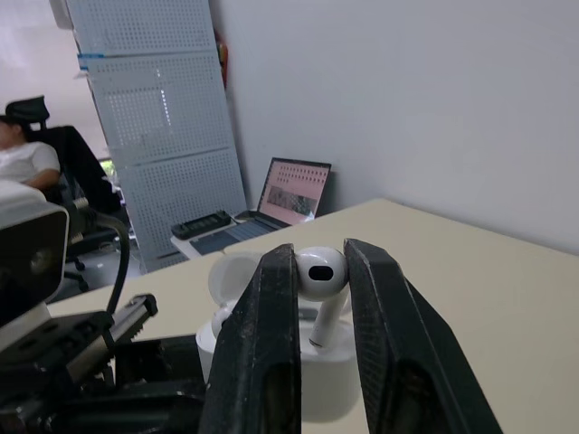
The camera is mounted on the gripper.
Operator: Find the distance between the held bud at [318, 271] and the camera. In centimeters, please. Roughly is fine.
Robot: 9cm
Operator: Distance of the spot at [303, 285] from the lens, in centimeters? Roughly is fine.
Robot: 9cm
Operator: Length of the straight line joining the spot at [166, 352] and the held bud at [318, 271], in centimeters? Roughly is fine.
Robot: 9cm
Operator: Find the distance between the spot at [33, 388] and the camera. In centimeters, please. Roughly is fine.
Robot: 11cm
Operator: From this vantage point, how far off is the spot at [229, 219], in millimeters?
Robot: 1226mm
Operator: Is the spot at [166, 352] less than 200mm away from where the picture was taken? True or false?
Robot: true
